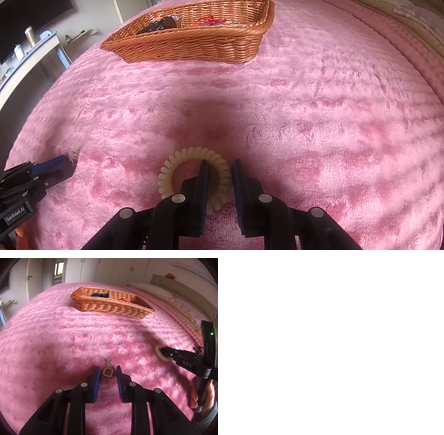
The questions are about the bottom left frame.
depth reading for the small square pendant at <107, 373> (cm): 12.3
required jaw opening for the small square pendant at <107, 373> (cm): 1.3
